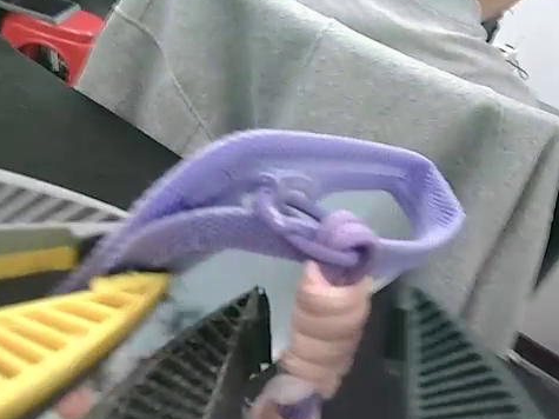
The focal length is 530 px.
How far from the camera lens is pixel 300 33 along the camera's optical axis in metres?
0.56

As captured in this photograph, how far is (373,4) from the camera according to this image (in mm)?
591

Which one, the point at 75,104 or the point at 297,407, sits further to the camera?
the point at 75,104

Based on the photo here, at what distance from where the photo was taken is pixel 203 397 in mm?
93

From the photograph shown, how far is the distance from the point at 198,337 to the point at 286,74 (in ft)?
1.65

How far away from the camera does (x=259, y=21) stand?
0.57 m

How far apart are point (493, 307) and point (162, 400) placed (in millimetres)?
529

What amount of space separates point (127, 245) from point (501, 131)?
1.547 ft

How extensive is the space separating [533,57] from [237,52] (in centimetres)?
144.0

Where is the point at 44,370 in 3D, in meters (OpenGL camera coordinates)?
(-0.041, -0.028, -0.097)

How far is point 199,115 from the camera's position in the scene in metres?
0.64

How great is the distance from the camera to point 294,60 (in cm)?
56.9

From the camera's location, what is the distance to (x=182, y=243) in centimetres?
14.0

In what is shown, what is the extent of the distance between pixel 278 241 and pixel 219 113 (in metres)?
0.51

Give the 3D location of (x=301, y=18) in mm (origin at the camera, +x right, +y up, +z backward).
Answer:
(23, 198, -556)

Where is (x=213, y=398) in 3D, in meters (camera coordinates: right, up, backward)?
(-0.011, -0.032, -0.093)

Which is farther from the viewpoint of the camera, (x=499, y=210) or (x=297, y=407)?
(x=499, y=210)

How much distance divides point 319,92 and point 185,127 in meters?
0.18

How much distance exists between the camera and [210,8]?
0.60 meters

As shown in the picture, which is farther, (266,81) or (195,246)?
(266,81)

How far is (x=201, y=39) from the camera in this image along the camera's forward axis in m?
0.61
